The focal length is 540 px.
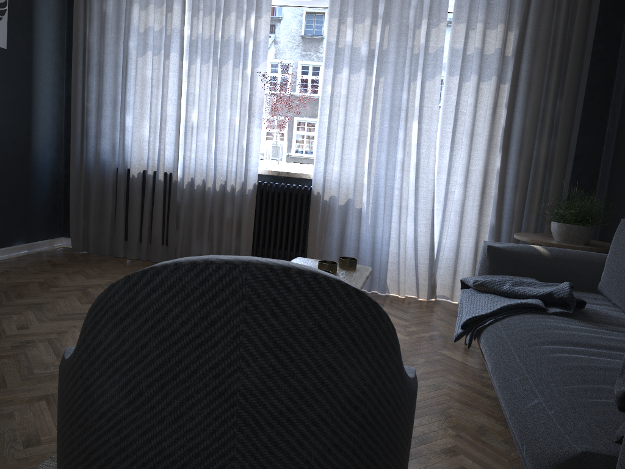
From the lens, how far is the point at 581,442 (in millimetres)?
1150

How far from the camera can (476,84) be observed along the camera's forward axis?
12.5 ft

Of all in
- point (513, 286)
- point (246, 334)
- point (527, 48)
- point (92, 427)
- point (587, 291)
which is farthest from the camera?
point (527, 48)

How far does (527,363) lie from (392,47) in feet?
9.29

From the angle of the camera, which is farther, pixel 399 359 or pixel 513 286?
pixel 513 286

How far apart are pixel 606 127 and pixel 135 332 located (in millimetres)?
4042

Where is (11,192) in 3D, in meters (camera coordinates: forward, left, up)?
(4.12, 2.29, 0.38)

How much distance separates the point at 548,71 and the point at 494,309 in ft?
7.40

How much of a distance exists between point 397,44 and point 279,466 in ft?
11.9

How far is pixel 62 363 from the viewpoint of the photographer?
2.88 ft

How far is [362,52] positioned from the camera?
392 centimetres

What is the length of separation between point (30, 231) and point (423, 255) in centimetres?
313

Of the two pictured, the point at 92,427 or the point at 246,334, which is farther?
the point at 92,427

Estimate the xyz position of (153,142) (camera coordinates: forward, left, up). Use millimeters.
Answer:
(4336, 1274, 805)

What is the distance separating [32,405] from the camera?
1.90 metres

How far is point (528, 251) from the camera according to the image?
280cm

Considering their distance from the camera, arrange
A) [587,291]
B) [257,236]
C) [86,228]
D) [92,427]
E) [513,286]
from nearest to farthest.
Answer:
[92,427] → [513,286] → [587,291] → [257,236] → [86,228]

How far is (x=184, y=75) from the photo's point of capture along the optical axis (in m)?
4.19

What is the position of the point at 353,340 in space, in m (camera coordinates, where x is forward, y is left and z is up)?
(0.71, -0.05, -0.13)

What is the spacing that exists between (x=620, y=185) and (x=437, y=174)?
3.84 ft

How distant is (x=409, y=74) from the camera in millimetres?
3853

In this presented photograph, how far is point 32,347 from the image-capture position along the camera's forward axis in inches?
95.3

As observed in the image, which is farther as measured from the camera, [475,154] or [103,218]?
[103,218]
